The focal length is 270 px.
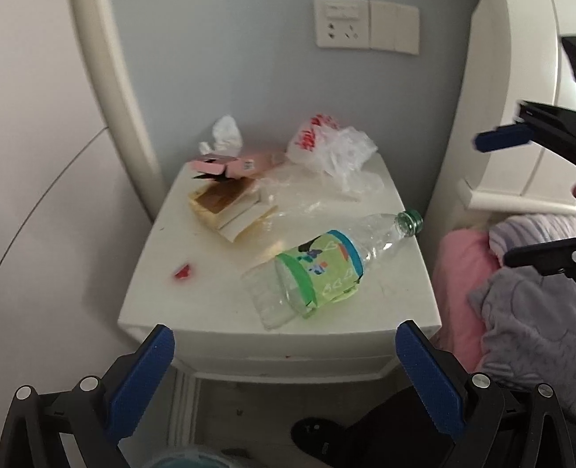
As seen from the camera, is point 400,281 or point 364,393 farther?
point 364,393

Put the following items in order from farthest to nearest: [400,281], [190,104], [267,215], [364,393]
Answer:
1. [364,393]
2. [190,104]
3. [267,215]
4. [400,281]

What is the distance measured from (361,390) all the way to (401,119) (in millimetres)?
680

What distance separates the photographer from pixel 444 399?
0.062 m

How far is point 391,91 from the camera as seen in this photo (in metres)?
0.394

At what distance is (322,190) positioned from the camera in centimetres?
39.0

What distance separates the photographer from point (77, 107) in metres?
0.302

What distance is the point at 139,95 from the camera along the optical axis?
39.5 cm

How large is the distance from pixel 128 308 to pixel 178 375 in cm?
42.8

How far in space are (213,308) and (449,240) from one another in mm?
354

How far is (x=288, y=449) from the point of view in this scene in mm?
552

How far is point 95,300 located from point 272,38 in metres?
0.501

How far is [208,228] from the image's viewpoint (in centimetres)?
36.5

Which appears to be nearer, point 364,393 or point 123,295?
point 123,295

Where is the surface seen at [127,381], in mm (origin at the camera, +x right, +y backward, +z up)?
(-48, -63, -43)

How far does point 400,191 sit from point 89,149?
598 mm

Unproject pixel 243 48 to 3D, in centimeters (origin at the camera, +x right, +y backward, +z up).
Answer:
(-6.6, -35.3, 29.3)

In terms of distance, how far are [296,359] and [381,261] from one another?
17.9 cm

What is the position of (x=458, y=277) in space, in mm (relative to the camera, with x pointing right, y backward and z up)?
(246, -335, -58)

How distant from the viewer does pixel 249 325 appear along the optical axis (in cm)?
26.6

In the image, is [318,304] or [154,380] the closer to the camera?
[154,380]

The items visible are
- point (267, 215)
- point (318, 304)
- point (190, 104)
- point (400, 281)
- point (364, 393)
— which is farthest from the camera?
point (364, 393)

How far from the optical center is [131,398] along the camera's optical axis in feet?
0.205
